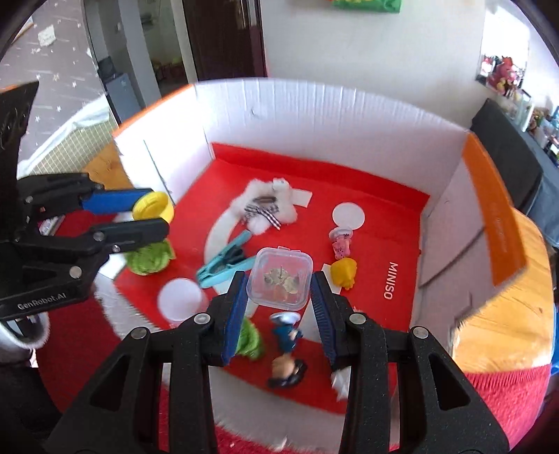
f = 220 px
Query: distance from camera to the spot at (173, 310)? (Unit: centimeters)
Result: Maybe 13.8 cm.
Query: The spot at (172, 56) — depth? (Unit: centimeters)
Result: About 315.3 cm.
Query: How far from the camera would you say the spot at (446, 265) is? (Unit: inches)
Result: That's 4.8 in.
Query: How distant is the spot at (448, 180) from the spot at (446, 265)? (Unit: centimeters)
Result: The distance is about 8.2 cm.
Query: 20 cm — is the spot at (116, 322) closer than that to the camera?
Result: yes
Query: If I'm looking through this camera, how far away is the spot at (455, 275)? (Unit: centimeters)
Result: Around 10.6 cm.
